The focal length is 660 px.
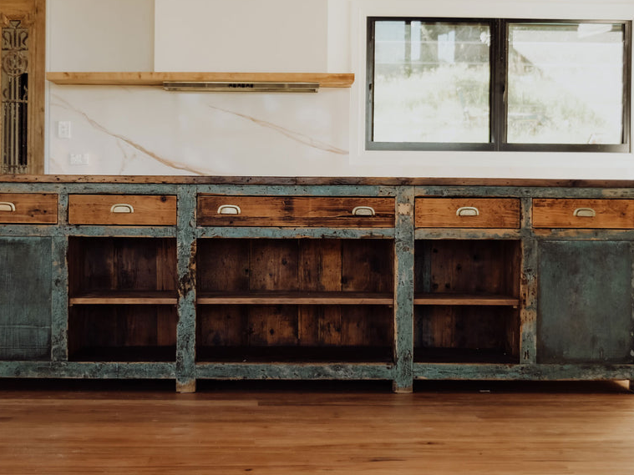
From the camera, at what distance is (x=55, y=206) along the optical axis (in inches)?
104

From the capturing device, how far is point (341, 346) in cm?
307

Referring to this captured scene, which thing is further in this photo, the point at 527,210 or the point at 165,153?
the point at 165,153

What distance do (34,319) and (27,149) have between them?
213 centimetres

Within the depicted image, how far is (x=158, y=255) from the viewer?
119 inches

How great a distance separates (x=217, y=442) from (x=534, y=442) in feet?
3.37

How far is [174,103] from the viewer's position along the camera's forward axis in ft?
13.7

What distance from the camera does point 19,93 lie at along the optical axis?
174 inches

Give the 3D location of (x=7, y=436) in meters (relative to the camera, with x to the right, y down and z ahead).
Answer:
(-1.01, 0.65, 2.13)

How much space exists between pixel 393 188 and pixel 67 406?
1543 millimetres

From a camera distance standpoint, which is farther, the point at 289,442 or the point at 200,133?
the point at 200,133

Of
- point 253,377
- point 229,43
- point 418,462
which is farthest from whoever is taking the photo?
point 229,43

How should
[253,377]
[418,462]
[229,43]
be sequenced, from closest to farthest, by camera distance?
1. [418,462]
2. [253,377]
3. [229,43]

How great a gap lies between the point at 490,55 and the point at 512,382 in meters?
2.48

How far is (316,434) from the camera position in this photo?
221 cm

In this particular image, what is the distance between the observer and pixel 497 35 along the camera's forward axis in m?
4.50

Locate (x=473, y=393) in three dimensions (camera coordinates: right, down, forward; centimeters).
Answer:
(66, 66, 278)

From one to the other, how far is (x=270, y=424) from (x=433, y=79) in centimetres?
298

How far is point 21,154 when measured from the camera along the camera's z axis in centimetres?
441

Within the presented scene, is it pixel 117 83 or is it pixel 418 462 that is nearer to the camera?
pixel 418 462

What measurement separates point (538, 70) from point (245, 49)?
80.7 inches

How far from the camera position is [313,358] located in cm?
280

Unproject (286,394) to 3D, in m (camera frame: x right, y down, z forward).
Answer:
(-0.13, 0.65, 2.72)
